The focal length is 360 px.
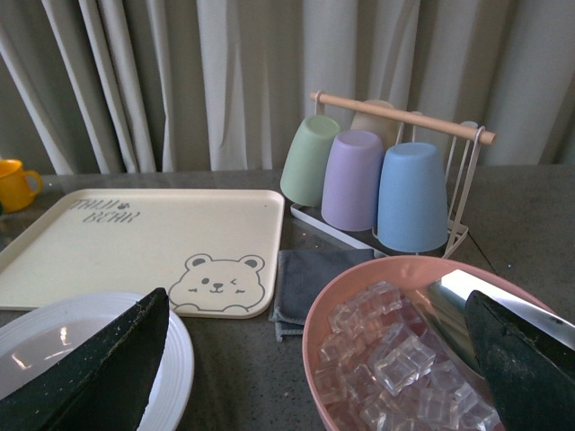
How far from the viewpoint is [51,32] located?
57.8 centimetres

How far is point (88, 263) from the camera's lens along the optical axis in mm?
475

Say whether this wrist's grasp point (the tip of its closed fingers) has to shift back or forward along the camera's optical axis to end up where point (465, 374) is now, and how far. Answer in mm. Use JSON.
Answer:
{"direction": "forward", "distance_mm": 162}

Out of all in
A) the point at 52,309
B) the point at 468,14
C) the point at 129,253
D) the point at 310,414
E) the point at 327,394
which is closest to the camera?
the point at 327,394

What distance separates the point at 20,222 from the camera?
56.6 centimetres

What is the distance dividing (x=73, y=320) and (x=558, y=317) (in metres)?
0.430

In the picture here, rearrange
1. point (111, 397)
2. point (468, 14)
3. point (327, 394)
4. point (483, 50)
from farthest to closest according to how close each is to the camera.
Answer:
point (483, 50) > point (468, 14) > point (327, 394) > point (111, 397)

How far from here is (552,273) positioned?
440 mm

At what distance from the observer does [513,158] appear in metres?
0.690

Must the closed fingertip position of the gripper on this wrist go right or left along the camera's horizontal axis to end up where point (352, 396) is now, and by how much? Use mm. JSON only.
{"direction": "right", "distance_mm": 40}

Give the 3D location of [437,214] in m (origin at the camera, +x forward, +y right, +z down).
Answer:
(0.378, 0.159, -0.006)

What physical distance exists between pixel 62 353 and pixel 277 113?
485mm

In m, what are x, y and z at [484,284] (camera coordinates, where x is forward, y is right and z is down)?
(0.300, 0.166, 0.054)

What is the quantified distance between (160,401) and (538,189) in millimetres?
664

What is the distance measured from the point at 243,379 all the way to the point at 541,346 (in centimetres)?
29.6

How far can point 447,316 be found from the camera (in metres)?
0.310

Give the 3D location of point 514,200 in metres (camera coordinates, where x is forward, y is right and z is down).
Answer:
(0.587, 0.375, -0.032)

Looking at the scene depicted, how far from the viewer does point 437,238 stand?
0.387 meters

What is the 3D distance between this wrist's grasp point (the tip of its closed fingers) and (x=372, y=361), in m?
0.215

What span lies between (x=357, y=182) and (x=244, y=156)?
0.328 meters

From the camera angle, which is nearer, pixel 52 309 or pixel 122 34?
pixel 52 309

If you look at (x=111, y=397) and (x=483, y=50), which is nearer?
(x=111, y=397)

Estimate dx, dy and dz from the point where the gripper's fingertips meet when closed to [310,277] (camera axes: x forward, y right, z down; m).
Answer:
(0.325, 0.019, 0.047)

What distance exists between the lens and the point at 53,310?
1.197 ft

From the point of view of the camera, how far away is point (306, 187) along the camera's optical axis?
477mm

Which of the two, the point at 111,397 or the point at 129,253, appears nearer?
the point at 111,397

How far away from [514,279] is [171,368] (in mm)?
401
